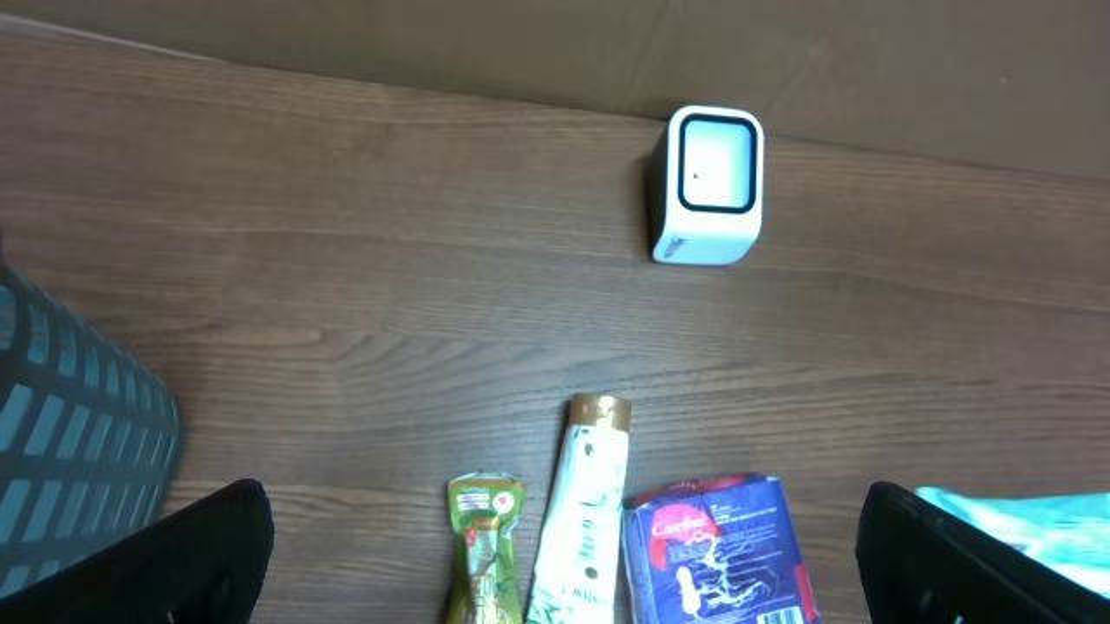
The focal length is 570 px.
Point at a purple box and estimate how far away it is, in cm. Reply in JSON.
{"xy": [718, 572], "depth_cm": 39.7}
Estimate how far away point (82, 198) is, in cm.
46.5
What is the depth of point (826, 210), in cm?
59.0
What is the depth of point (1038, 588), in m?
0.061
